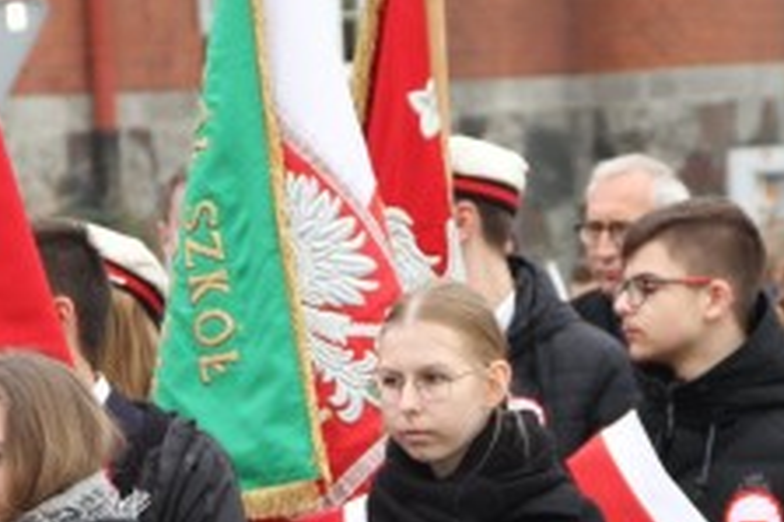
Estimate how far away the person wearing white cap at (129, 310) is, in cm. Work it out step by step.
Edge pixels: (124, 232), (141, 399)
True size ~ 35.3 cm
Size in pixels = sqrt((141 - 124)**2 + (399 - 232)**2) = 168 px
Focal length ~ 6630 px
Distance from the camera = focal length * true size / size in pixels = 6630 * 35.3 / 168 = 1393.1 cm
